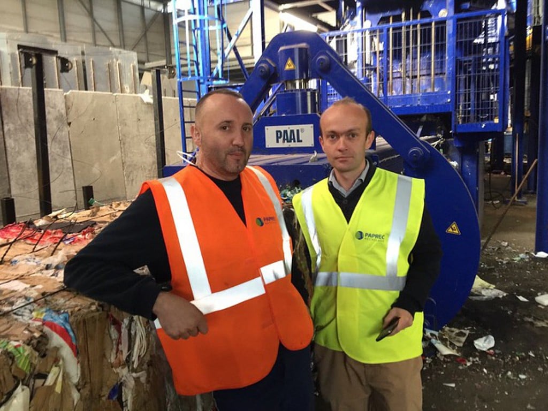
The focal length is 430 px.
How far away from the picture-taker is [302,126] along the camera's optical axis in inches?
145

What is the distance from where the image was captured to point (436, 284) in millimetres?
3037

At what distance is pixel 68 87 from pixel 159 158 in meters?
5.49

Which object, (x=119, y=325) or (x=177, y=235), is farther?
(x=119, y=325)

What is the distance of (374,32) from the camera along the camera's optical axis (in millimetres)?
7312

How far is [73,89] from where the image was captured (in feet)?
37.4

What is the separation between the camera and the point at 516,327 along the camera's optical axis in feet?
12.6

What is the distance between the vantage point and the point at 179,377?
156 centimetres

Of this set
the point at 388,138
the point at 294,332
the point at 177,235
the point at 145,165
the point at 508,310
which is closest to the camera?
the point at 177,235

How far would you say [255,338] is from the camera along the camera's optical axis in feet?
5.16

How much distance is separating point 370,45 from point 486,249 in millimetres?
3783

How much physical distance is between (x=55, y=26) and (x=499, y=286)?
68.8 feet

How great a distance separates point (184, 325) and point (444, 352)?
275 centimetres

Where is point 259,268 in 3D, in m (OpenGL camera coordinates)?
(-0.05, -0.23, -1.57)

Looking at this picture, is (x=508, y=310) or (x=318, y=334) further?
(x=508, y=310)

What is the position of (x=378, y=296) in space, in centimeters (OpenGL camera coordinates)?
(46, -40, -190)

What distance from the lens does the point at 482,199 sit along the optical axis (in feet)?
27.5

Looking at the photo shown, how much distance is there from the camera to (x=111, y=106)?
9430 mm

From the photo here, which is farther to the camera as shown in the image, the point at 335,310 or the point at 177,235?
the point at 335,310

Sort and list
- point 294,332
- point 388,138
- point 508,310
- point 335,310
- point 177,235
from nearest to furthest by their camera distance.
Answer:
point 177,235, point 294,332, point 335,310, point 388,138, point 508,310

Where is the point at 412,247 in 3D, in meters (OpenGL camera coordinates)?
(0.61, -0.19, -1.91)

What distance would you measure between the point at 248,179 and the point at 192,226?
38cm

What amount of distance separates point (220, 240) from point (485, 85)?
6.64m
